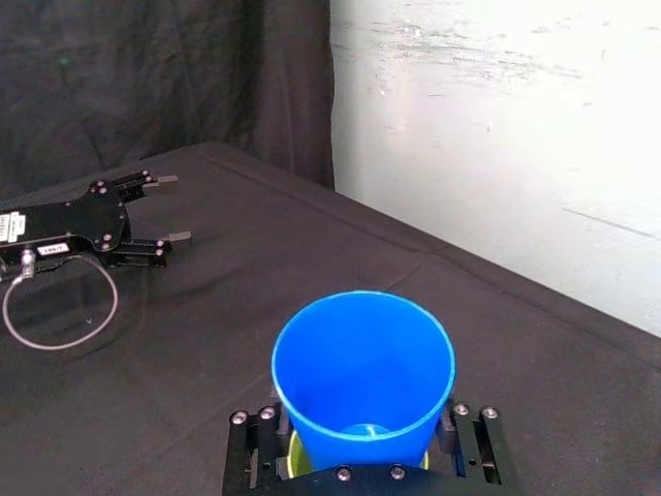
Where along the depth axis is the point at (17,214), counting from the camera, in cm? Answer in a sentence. The camera sees the point at (17,214) at a depth of 33.8 cm.
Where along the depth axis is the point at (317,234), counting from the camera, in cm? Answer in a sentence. The camera sees the point at (317,234) at a depth of 51.8 cm.
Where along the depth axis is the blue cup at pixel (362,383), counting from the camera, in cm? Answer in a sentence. The camera sees the blue cup at pixel (362,383) at a depth of 18.6 cm.
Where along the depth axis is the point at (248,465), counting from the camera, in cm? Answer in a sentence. The camera sees the point at (248,465) at a depth of 14.0 cm.
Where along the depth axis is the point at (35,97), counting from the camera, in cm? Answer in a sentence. The camera sees the point at (35,97) at a depth of 64.1 cm.
